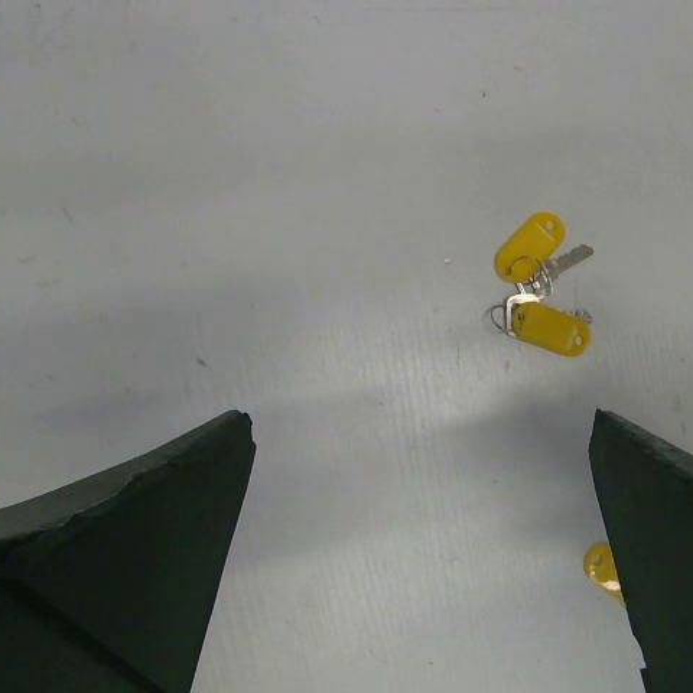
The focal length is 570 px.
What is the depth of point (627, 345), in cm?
33.0
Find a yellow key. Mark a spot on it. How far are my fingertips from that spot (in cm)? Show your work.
Where the fingertips would meet: pixel (422, 420), depth ≈ 14.9 cm
Yellow key: pixel (534, 241), depth ≈ 31.4 cm
Ahead = object depth - fingertip depth = 31.4 - 14.9 = 16.5 cm
Right of the fingertips ≈ 6.2 cm
Down from the fingertips ≈ -7.9 cm
Total distance = sqrt(ahead^2 + right^2 + down^2) = sqrt(16.5^2 + 6.2^2 + (-7.9)^2) = 19.3 cm
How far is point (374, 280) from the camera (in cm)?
29.4
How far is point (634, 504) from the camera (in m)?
0.118
